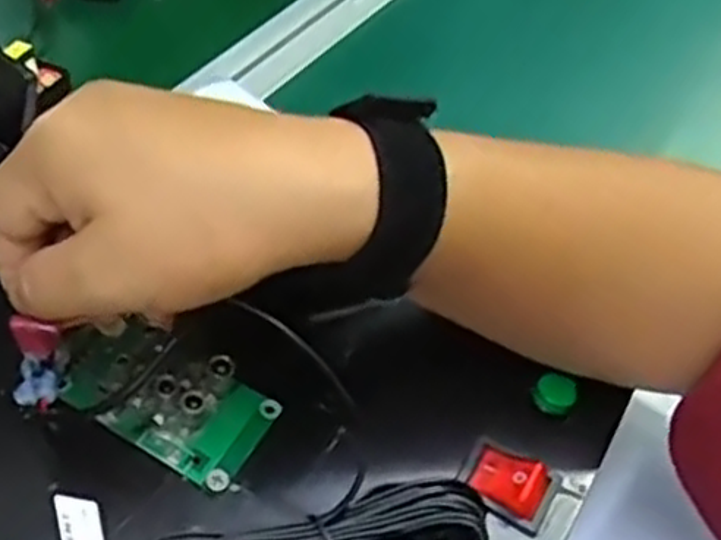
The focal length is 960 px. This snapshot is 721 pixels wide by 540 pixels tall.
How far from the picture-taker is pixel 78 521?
0.23m

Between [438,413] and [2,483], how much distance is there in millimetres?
158

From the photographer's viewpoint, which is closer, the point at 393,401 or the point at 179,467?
the point at 179,467

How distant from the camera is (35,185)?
0.26m

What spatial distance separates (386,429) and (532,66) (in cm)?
42.6

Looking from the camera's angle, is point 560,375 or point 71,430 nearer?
point 71,430

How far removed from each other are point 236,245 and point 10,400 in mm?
114

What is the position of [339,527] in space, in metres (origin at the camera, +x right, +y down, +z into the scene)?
(-0.006, 0.077, 0.282)

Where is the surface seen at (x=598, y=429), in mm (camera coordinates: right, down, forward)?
(87, 59, 355)

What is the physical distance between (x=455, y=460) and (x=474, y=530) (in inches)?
2.89

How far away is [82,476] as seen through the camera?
0.972ft

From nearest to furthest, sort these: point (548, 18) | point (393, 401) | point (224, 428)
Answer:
point (224, 428) < point (393, 401) < point (548, 18)

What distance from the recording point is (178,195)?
249 mm

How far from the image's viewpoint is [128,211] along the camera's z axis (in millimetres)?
248

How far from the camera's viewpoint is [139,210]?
0.814 feet

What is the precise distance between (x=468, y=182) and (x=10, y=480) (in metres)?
0.17

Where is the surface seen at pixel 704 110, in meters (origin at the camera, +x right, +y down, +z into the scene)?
(0.219, -0.101, 0.641)

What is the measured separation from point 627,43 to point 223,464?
0.48m

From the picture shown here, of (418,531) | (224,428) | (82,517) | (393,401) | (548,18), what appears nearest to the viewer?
(82,517)

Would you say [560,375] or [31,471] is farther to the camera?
[560,375]

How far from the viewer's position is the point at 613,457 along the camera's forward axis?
0.43 m

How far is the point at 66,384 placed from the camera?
0.31 m

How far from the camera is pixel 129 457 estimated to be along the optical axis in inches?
11.94
